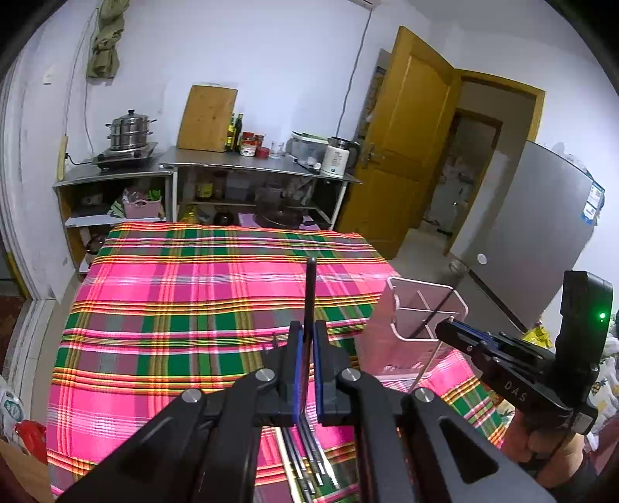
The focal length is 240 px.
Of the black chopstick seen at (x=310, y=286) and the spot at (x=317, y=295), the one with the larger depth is the spot at (x=317, y=295).
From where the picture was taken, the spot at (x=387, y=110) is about 49.7 in away.
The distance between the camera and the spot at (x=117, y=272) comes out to 14.5 in.
